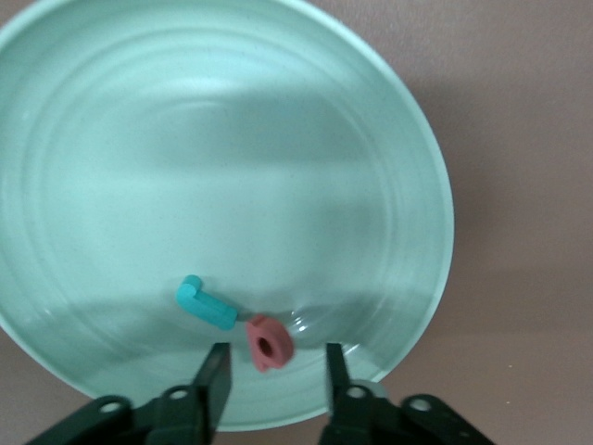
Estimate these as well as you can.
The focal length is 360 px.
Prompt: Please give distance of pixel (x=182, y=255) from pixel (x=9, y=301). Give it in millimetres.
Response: 76 millimetres

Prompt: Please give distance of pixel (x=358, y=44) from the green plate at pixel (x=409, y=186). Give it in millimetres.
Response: 57 millimetres

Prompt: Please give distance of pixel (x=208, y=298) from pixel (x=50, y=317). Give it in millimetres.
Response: 73 millimetres

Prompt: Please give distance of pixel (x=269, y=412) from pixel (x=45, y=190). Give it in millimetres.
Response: 148 millimetres

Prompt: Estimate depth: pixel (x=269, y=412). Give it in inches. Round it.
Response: 7 inches

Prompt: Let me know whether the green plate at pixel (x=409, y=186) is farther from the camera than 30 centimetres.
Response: no

